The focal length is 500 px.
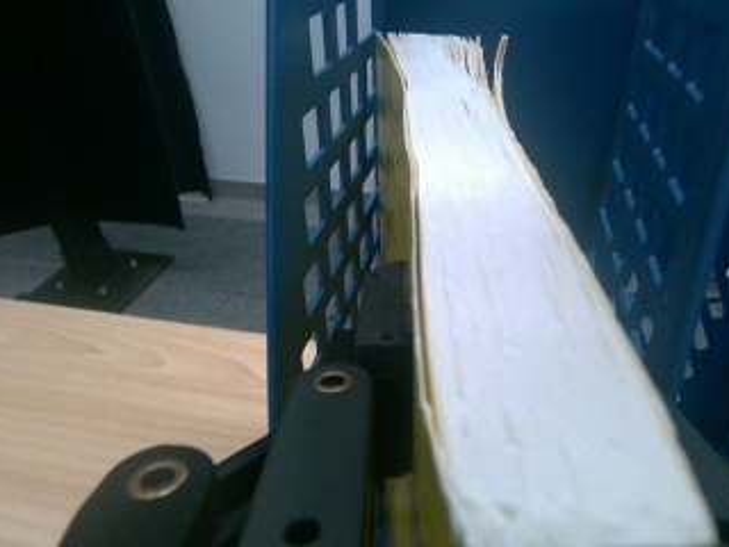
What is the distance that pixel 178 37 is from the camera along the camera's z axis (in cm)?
167.2

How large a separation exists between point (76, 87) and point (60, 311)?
1.057 metres

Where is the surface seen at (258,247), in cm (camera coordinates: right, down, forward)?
(-35.5, -8.9, 171.6)

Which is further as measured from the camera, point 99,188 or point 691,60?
point 99,188

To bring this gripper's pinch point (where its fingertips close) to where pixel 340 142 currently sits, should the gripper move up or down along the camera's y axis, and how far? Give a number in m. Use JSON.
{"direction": "up", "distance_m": 0.043}

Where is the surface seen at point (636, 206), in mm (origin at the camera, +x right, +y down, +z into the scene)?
(77, -19, 133)

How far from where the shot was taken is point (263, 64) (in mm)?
1645

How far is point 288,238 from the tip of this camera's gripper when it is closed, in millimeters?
39

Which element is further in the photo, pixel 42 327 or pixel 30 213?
pixel 30 213

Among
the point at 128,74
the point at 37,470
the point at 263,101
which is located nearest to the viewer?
the point at 37,470

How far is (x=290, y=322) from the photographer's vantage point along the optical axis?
12.5 cm

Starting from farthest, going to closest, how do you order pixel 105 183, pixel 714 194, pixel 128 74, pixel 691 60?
1. pixel 105 183
2. pixel 128 74
3. pixel 691 60
4. pixel 714 194

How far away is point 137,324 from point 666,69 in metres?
0.383

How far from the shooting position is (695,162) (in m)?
0.094

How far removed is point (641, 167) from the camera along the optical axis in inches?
5.18

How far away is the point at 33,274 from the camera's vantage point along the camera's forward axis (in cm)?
162.0

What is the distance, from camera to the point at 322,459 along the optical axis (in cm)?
6.3

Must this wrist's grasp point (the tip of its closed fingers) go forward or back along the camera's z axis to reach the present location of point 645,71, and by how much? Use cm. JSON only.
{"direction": "forward", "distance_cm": 2.6}

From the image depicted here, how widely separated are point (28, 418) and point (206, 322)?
3.658 feet

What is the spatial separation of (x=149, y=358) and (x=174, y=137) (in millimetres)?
1598

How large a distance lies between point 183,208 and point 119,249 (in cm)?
31.9

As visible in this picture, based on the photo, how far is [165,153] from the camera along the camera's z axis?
4.294ft

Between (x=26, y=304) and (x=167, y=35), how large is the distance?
58.99 inches

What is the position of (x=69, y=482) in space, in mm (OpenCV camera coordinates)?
(-163, 116, 286)

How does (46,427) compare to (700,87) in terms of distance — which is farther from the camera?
(46,427)

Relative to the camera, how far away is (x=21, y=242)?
178.2 cm

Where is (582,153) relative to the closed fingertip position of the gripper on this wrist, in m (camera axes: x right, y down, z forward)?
(0.065, -0.052, 0.069)
